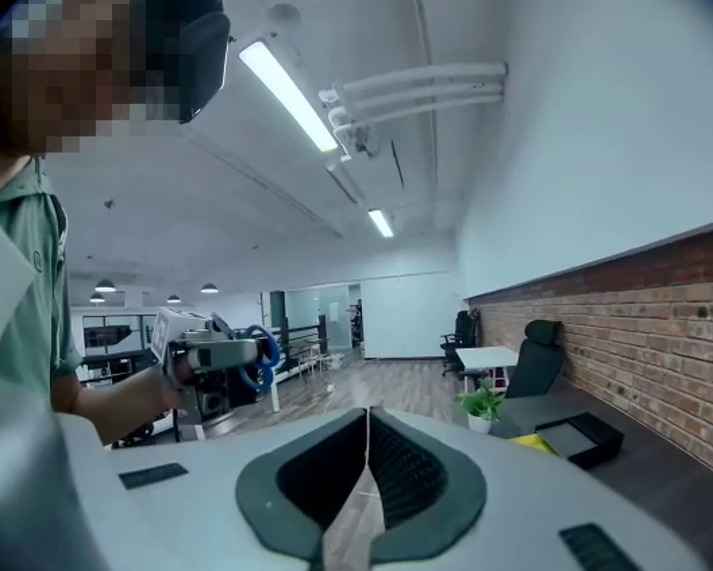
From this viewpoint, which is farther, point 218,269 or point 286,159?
point 218,269

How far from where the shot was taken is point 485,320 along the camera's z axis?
274.7 cm

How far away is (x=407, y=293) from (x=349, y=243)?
1.88m

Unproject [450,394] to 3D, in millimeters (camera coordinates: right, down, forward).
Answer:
(1270, 1470, 2361)

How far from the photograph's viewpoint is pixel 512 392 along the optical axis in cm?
110.9

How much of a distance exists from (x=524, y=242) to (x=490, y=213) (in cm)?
78.1

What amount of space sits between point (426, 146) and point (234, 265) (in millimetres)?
5438

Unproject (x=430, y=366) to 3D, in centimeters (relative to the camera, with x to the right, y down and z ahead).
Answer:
(150.1, 164.4, 380.0)

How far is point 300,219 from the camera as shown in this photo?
4118mm

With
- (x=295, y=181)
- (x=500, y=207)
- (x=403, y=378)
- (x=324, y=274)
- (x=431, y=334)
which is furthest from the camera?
(x=324, y=274)

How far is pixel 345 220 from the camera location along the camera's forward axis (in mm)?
4335

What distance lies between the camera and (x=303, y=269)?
5.21 meters

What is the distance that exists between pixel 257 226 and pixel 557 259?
4781 mm

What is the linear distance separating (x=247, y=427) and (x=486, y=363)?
257.6cm

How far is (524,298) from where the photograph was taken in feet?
4.80

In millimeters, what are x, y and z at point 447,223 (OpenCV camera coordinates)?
(1874, -1326, 3981)

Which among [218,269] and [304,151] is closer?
[304,151]

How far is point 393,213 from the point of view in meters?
3.80

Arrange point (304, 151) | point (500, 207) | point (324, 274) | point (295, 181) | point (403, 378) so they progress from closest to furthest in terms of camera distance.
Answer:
point (500, 207) < point (304, 151) < point (295, 181) < point (403, 378) < point (324, 274)

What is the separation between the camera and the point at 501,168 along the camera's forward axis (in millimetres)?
1354

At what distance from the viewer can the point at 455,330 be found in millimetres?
4090

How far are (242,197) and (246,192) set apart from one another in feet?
0.63

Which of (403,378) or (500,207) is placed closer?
(500,207)
